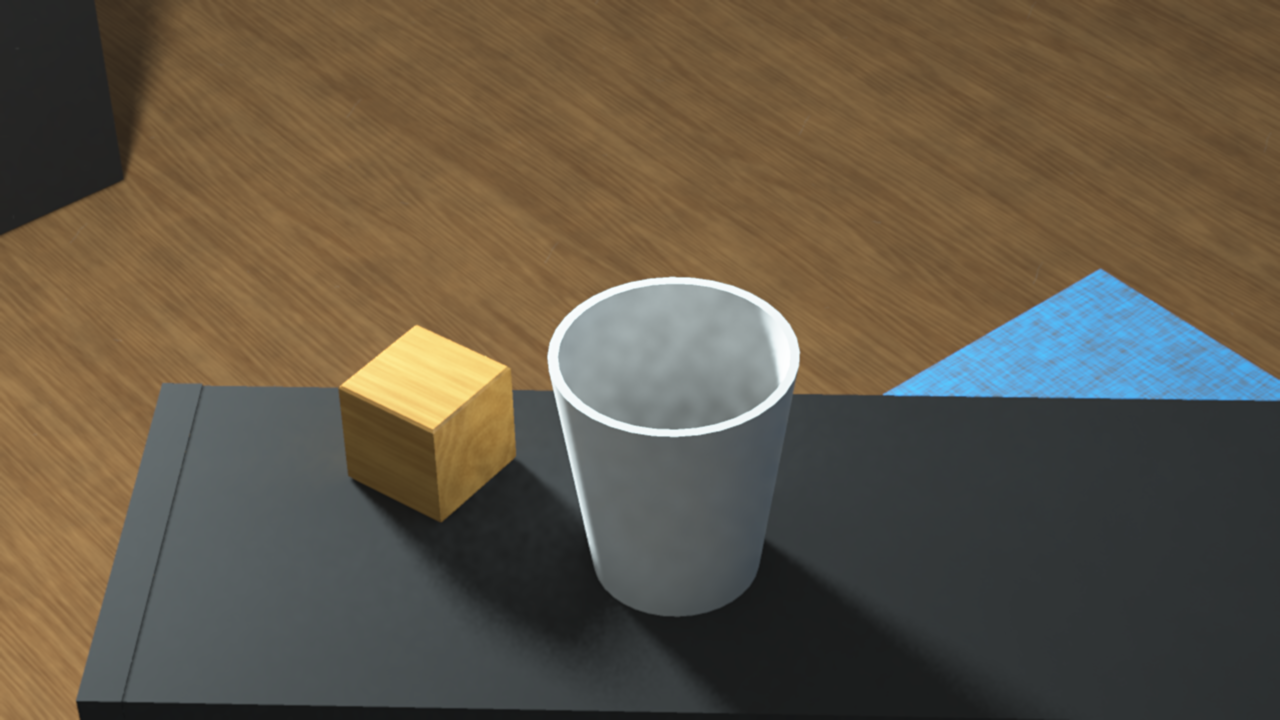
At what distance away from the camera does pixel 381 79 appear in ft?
10.712

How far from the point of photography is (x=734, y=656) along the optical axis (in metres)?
0.905

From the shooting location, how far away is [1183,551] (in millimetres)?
939

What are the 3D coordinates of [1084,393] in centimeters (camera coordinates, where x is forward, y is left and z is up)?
(176.5, -27.6, -2.1)

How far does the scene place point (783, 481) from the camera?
3.180ft

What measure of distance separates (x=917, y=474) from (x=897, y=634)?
7.8 cm

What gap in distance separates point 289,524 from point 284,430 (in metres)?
0.049

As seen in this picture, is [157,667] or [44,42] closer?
[157,667]

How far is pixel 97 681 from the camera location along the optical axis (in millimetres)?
901

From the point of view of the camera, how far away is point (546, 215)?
305.5cm

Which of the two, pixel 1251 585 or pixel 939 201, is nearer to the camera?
pixel 1251 585

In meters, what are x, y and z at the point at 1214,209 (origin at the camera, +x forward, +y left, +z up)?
(3.040, -0.615, 0.161)

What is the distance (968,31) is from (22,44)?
1.094 meters

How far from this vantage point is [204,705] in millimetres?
894

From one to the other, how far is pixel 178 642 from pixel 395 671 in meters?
0.072

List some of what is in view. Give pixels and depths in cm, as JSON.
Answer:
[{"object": "cube", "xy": [428, 422], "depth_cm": 93.3}]

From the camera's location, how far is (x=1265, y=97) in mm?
3203

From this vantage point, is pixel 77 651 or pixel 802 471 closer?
pixel 802 471
